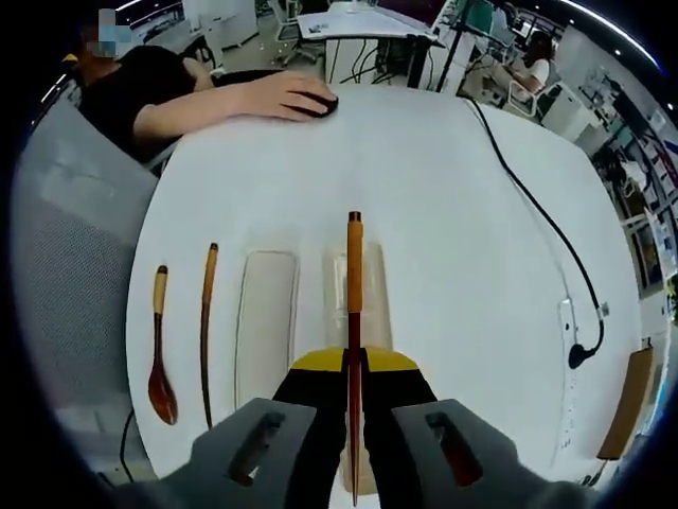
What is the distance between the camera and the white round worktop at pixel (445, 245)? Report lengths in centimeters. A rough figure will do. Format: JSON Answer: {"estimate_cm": 22}
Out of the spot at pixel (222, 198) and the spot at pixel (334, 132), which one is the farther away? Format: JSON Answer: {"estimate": "spot at pixel (334, 132)"}
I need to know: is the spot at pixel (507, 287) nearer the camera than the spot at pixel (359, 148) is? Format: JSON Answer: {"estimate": true}
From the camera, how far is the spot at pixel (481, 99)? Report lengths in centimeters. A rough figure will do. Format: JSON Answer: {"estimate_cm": 148}
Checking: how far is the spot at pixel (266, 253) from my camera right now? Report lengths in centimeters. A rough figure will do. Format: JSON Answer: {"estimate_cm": 21}
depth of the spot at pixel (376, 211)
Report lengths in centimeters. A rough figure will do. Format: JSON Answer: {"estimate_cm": 23}
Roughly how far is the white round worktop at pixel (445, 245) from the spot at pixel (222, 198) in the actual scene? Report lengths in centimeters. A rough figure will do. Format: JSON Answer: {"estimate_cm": 26}
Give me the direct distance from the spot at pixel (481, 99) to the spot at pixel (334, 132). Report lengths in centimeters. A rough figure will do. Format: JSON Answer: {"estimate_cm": 210}
